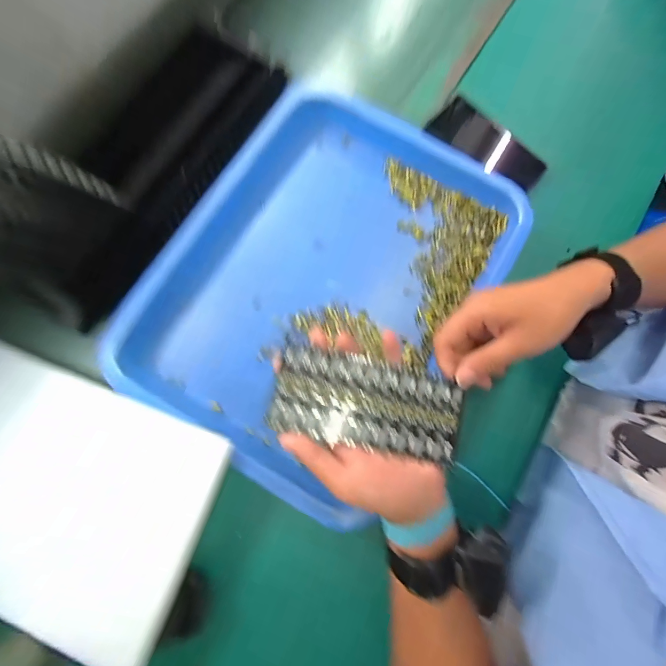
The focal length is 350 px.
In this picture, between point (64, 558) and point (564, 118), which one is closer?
point (64, 558)

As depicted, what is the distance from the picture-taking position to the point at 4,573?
0.360 meters

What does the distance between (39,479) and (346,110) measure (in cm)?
54.9

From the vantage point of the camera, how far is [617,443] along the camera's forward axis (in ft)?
0.905

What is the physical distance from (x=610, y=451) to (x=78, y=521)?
1.689 ft

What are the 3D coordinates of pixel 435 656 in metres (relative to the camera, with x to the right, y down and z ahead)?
(0.097, 0.296, 0.330)

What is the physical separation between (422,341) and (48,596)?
1.417 ft

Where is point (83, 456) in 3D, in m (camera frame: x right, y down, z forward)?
(-0.286, 0.141, 0.441)

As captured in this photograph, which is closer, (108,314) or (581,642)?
(581,642)

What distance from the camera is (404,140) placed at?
1.413 feet

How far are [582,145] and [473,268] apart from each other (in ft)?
1.469

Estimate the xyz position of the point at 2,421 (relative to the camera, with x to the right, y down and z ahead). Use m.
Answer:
(-0.359, 0.096, 0.423)

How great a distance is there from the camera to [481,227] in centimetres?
43.4

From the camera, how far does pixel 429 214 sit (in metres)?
0.440

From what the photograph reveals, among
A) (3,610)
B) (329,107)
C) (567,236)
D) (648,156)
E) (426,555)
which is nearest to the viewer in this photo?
(426,555)

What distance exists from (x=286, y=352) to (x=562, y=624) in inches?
11.20

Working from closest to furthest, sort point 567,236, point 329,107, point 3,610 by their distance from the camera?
point 3,610 → point 329,107 → point 567,236

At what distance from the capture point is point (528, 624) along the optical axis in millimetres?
274

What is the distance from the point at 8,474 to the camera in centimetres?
40.5

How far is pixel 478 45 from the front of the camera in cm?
53.9

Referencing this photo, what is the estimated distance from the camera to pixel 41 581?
0.359 metres

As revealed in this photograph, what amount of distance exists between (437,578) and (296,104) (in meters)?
0.525
